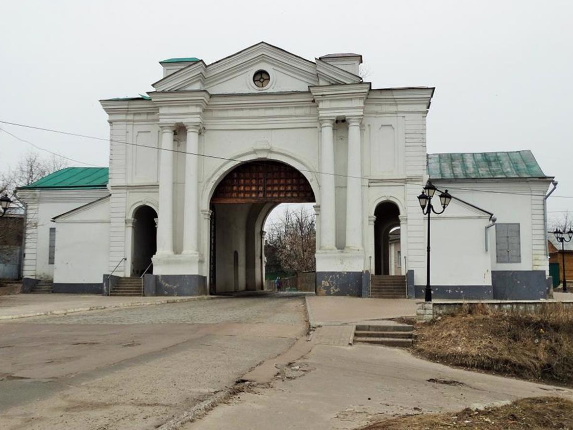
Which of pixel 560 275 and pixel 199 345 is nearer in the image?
pixel 199 345

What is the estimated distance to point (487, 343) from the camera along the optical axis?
38.1 ft

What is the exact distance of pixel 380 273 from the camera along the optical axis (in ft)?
115

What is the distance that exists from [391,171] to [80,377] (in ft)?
70.2

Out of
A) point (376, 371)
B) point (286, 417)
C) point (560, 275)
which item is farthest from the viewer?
point (560, 275)

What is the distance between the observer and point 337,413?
710cm

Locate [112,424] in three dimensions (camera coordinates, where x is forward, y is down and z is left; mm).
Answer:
(5988, 2069, 1726)

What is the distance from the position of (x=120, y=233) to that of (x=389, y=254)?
1313 inches

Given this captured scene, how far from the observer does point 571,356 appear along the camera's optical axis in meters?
11.4

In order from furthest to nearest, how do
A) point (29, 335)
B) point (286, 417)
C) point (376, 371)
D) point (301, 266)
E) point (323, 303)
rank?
point (301, 266), point (323, 303), point (29, 335), point (376, 371), point (286, 417)

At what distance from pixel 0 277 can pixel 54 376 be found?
3217cm

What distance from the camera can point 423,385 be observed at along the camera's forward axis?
29.8 ft

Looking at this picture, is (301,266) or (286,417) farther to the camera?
(301,266)

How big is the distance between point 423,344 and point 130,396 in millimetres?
7007

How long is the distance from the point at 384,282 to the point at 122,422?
21323 millimetres

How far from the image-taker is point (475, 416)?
21.2ft

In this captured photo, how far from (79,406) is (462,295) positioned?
22.2m

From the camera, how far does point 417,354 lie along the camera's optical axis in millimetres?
11980

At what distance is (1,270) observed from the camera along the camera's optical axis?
37489 mm

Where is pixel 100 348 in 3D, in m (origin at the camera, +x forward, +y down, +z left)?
(11.14, 2.46, 3.43)

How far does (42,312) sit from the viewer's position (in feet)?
58.2

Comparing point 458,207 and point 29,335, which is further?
point 458,207

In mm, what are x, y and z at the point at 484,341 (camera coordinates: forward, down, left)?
(11693, 2428, -3778)
